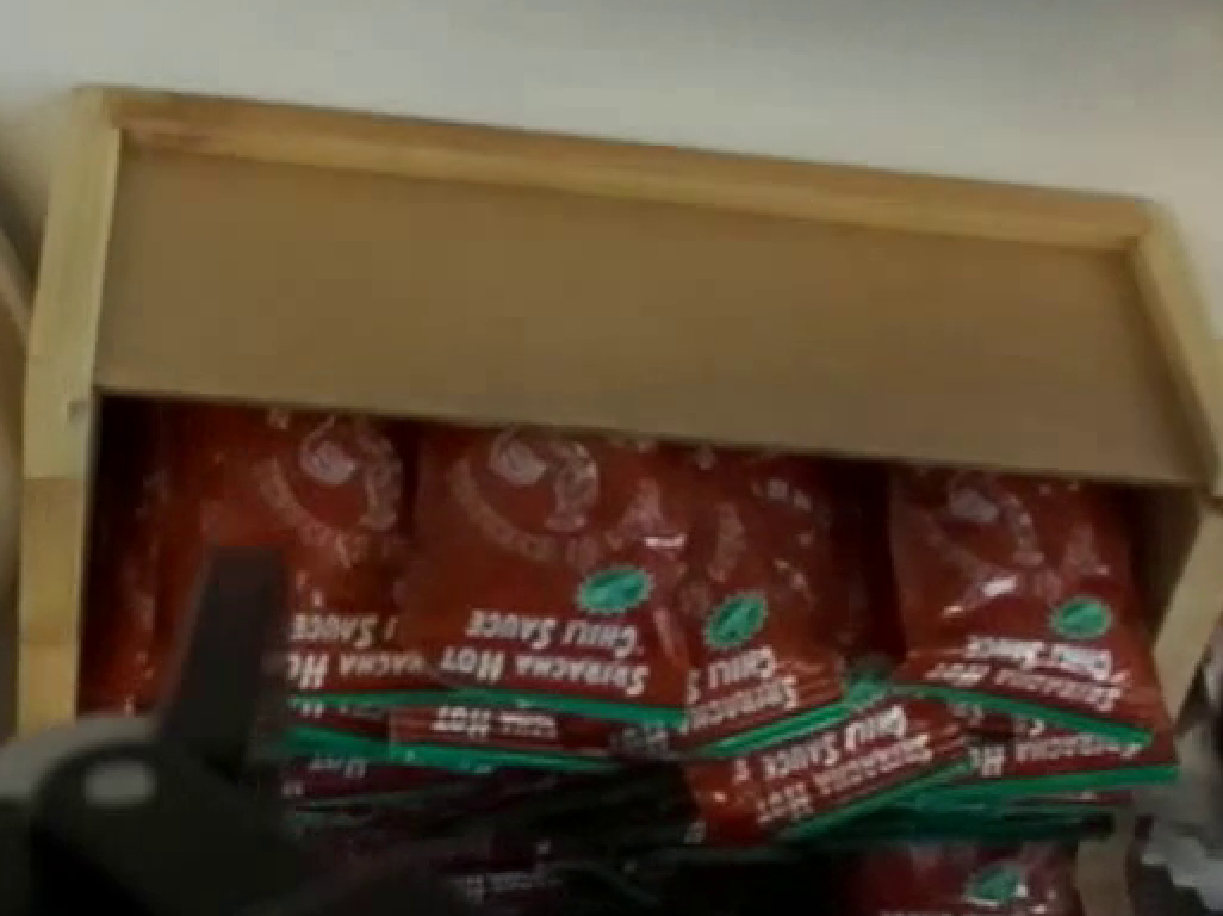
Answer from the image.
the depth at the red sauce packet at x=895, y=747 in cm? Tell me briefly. The depth of the red sauce packet at x=895, y=747 is 23.2 centimeters.
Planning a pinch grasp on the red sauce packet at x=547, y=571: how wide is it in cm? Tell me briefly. For the red sauce packet at x=547, y=571, the width is 3.4 centimeters.
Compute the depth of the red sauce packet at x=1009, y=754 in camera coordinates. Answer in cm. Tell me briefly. The depth of the red sauce packet at x=1009, y=754 is 24.2 centimeters.
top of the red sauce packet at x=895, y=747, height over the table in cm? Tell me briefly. The top of the red sauce packet at x=895, y=747 is 8.9 centimeters above the table.
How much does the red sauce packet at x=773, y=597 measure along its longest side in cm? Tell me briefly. The longest measurement of the red sauce packet at x=773, y=597 is around 3.9 centimeters.
